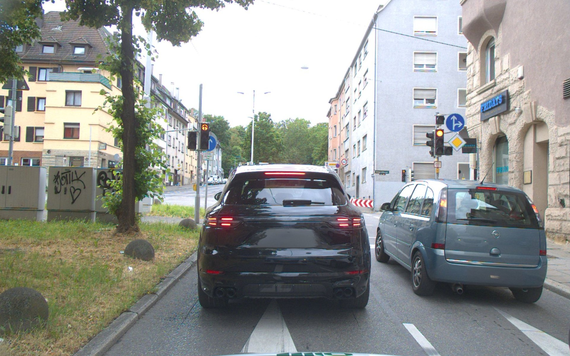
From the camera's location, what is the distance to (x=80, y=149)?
46113 mm

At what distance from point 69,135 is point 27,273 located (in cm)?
4475

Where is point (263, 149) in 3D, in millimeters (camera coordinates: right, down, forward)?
(-3315, -3110, 61539)

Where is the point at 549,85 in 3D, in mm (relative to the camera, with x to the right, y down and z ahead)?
(6846, -2239, 12617)

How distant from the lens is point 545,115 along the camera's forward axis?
12764 mm

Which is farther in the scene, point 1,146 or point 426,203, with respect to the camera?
point 1,146

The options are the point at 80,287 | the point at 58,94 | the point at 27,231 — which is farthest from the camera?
the point at 58,94

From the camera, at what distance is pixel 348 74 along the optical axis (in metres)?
53.2

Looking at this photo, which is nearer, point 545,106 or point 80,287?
point 80,287

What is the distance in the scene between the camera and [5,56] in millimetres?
9705

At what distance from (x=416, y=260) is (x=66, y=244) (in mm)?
6104

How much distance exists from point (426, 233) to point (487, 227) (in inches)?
31.6

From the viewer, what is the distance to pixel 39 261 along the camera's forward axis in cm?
675

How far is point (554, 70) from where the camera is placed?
40.7 feet

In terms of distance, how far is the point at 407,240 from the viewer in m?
7.27

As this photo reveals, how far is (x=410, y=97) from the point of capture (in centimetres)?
3652

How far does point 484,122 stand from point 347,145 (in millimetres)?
35399

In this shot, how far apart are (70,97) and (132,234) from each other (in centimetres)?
4221

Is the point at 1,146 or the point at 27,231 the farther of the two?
the point at 1,146

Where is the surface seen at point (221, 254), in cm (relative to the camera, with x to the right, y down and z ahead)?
(-70, 77, 488)

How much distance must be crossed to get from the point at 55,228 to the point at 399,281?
7.07 m

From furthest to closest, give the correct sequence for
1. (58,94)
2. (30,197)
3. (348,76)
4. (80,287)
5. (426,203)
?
(348,76), (58,94), (30,197), (426,203), (80,287)

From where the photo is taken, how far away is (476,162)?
2086cm
